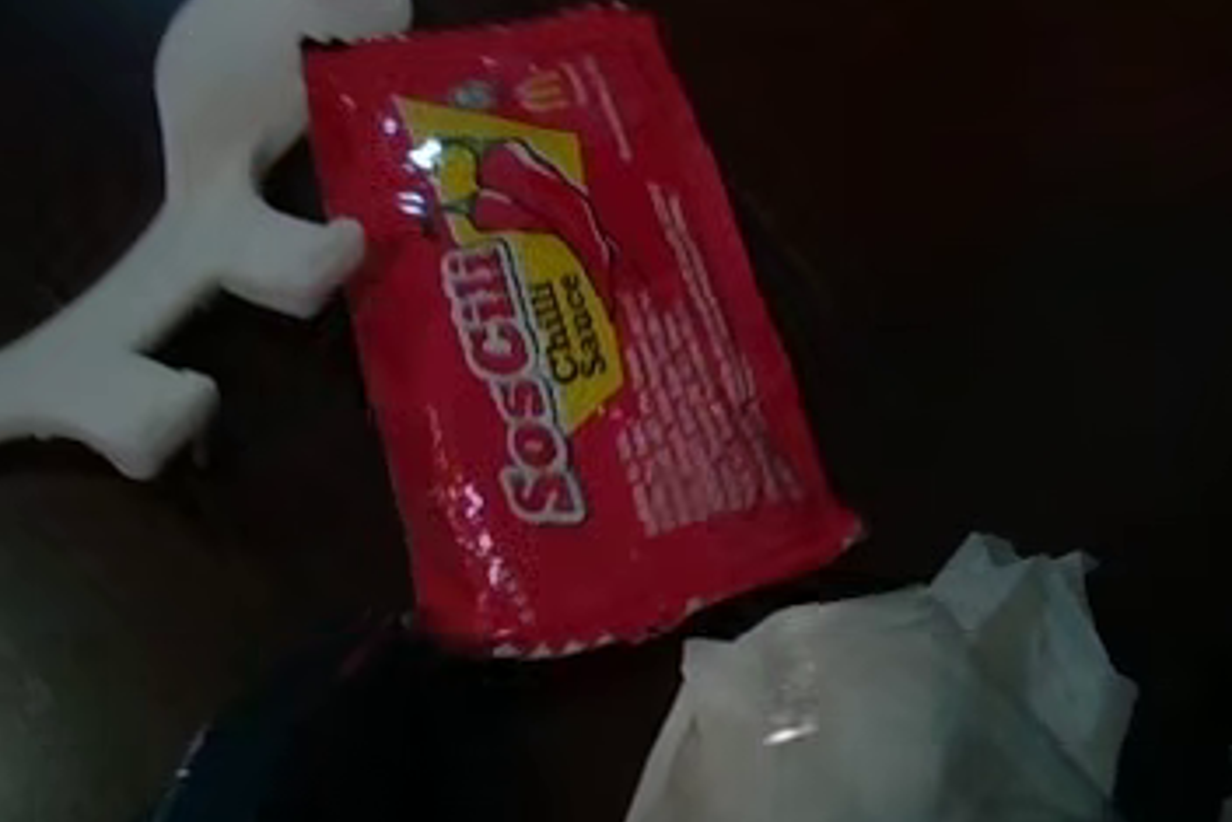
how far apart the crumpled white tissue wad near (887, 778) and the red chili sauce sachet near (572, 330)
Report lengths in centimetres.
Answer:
4.5cm
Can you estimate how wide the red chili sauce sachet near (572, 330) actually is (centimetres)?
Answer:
3.4cm
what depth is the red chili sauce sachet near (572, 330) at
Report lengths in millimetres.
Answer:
115mm
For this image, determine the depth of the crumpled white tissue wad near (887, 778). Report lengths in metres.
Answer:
0.093m
